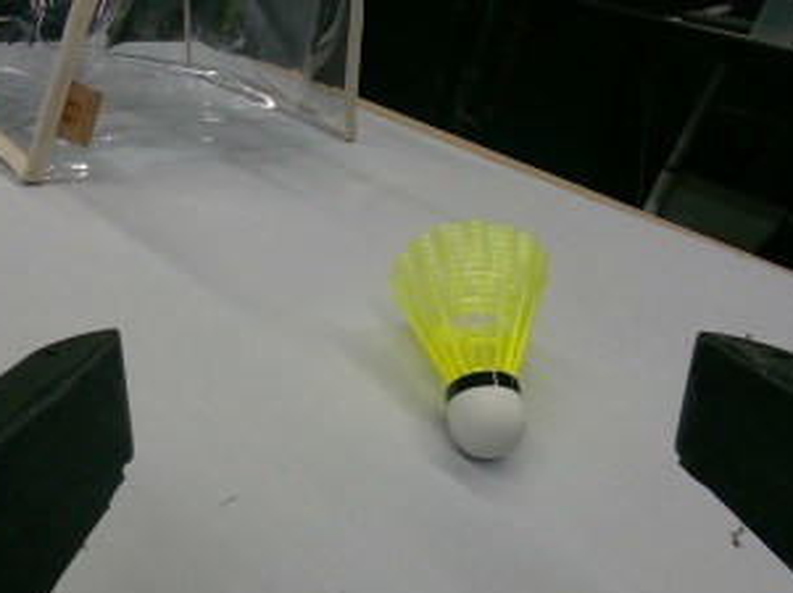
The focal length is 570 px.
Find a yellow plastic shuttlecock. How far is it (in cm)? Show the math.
Position in the image: (470, 267)
Endpoints: (448, 415), (477, 219)
Size in pixels = sqrt((477 - 448)^2 + (415 - 219)^2) = 198 px
Real size ≈ 7.5 cm
Distance from the camera = focal length * real size / size in pixels = 570 * 7.5 / 198 = 21.6 cm
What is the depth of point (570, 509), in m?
0.189
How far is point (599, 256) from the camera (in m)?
0.360
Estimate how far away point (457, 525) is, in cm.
17.7
